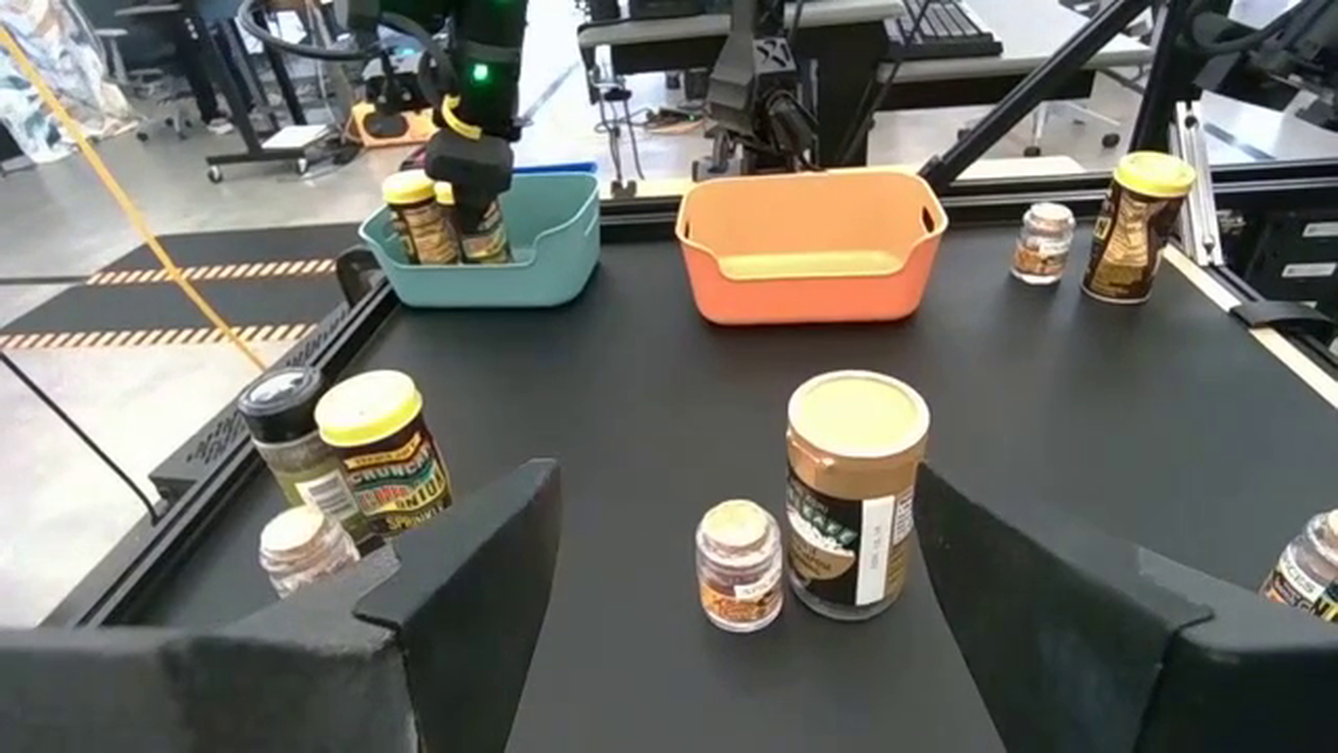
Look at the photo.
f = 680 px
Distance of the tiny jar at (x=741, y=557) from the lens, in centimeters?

About 30.9 cm.

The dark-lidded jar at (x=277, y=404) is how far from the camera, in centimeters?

The dark-lidded jar at (x=277, y=404) sits about 35.0 cm away.

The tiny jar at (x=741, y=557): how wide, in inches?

Around 1.6 in across.

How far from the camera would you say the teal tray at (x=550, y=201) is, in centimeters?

That's 68.7 cm.

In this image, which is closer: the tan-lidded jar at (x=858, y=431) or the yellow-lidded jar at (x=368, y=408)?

It's the tan-lidded jar.

